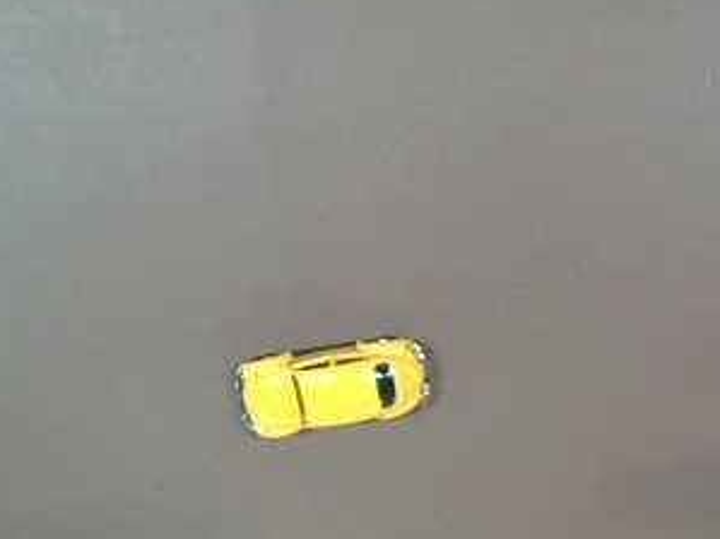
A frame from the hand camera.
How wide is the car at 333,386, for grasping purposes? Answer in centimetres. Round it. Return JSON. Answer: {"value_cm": 5}
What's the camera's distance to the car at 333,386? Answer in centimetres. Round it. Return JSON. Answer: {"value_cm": 52}
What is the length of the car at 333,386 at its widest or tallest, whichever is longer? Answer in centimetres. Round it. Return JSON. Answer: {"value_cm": 11}
